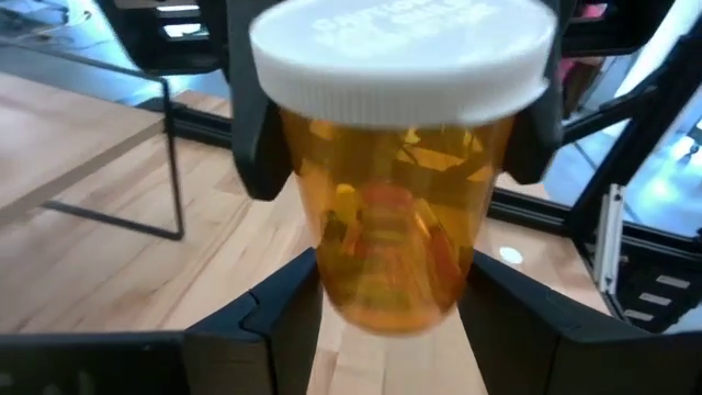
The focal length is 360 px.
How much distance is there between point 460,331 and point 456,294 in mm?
322

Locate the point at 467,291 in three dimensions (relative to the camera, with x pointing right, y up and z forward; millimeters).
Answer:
(29, -23, 91)

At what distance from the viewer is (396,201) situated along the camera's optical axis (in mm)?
61

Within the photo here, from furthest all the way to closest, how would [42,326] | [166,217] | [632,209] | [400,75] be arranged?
[632,209]
[166,217]
[42,326]
[400,75]

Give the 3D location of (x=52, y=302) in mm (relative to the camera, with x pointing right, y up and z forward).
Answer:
(-265, -89, 308)

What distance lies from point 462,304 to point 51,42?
12.590 ft

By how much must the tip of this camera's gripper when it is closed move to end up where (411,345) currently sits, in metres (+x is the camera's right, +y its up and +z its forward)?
(0.046, -0.122, 0.237)

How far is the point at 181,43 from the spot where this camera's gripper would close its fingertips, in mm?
113

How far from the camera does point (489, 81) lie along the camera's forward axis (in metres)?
0.047

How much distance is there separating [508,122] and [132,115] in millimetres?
334

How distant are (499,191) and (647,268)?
257 millimetres

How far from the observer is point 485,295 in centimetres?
8.4

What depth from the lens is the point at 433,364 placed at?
33.4 cm

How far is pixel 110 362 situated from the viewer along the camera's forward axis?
0.118 feet

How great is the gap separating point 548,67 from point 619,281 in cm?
67.7

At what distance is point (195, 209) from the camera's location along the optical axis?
445 mm

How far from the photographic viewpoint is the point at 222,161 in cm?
54.3

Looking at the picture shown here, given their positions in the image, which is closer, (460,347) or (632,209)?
(460,347)

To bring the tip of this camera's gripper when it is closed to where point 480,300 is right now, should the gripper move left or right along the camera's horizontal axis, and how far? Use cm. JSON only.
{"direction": "right", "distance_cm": 2.0}

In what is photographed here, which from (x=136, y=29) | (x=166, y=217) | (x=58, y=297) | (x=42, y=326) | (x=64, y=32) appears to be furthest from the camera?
(x=64, y=32)

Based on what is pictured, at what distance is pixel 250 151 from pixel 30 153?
0.263 m

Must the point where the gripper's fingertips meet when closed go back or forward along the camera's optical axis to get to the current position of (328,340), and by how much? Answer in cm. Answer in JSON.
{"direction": "forward", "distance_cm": 22.2}

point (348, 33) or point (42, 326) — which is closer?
point (348, 33)

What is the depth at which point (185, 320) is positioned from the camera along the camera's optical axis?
0.319 metres

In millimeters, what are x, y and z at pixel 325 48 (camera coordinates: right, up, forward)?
(-4, 22, 51)

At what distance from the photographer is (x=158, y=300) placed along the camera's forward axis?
33.1 cm

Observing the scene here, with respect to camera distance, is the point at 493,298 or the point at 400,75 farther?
the point at 493,298
